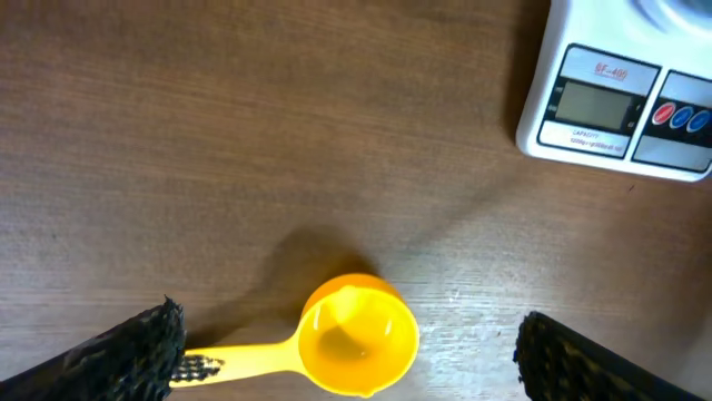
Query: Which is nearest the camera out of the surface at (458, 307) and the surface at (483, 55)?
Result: the surface at (483, 55)
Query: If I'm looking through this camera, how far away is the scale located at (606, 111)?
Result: 8.3 inches
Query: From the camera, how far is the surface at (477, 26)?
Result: 7.9 inches
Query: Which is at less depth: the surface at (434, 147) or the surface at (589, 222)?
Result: the surface at (434, 147)
